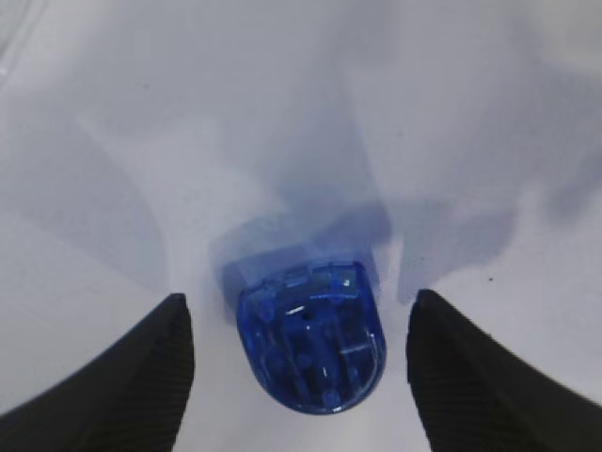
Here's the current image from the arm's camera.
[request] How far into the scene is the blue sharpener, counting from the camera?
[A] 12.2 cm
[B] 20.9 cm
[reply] [A] 12.2 cm
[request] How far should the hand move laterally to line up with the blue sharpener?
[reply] Right by 0.3 cm
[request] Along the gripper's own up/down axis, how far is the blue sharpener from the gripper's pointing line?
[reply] Down by 0.7 cm
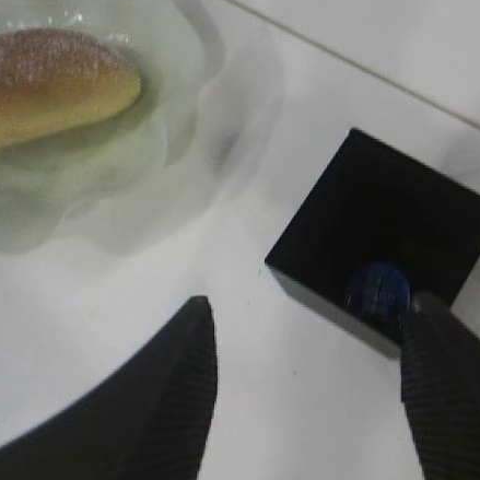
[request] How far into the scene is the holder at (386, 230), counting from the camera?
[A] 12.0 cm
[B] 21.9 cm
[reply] [B] 21.9 cm
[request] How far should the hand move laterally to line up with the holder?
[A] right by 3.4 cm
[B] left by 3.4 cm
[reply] [A] right by 3.4 cm
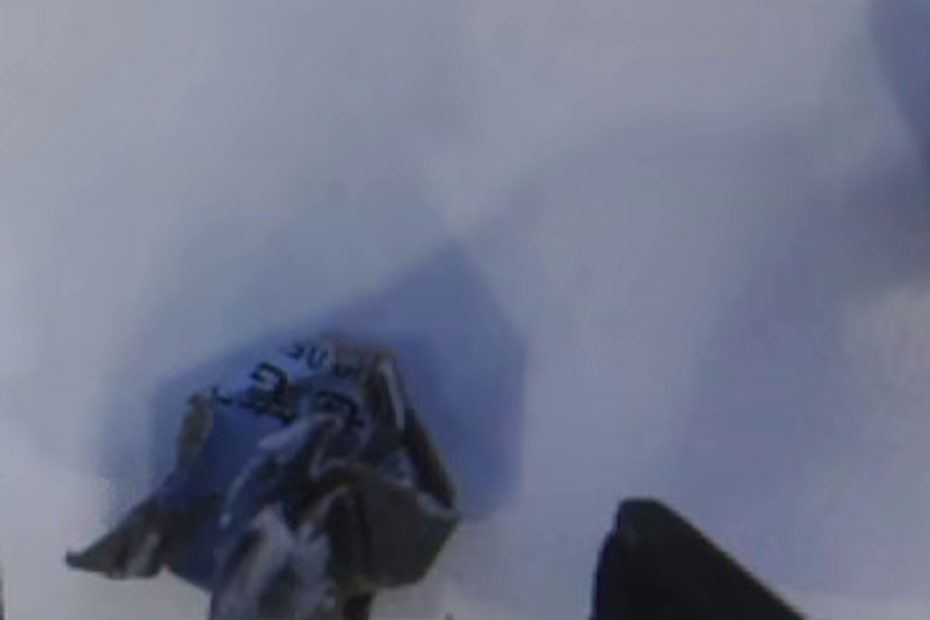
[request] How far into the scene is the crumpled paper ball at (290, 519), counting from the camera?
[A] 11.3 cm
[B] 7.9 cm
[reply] [A] 11.3 cm
